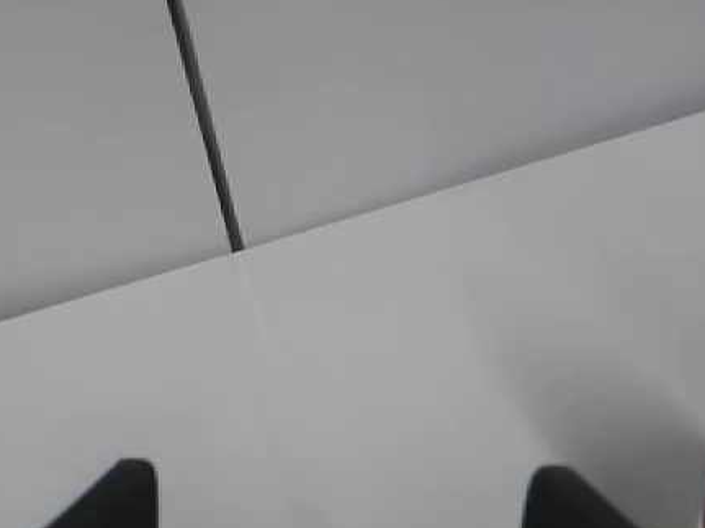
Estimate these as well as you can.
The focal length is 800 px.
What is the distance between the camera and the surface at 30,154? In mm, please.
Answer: 442 mm
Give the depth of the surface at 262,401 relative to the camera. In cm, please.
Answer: 39.7 cm
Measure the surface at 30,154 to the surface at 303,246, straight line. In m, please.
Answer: 0.171 m
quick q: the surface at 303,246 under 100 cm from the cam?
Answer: yes
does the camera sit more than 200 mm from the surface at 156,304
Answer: yes
